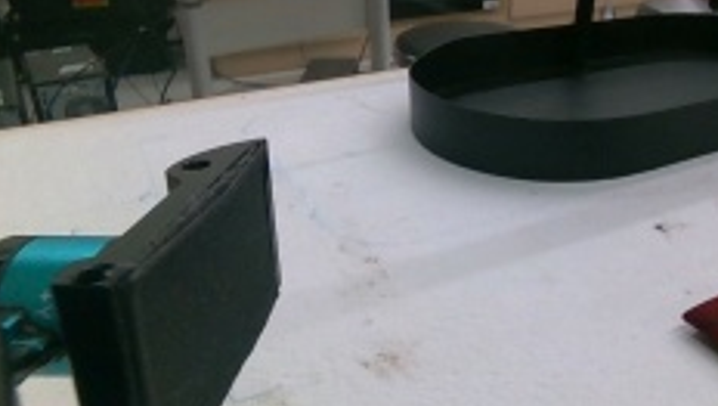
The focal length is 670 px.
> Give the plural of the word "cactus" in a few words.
Cacti or cactuses
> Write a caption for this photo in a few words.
Gripper near a black tray on a white surface
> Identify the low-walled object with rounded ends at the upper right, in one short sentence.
It is a black tray.
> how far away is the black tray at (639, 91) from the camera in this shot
15.7 inches
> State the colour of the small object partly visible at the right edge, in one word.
Red
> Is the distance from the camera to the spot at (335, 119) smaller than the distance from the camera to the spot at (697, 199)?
nope
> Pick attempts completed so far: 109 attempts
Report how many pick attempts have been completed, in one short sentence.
109 attempts have been completed.
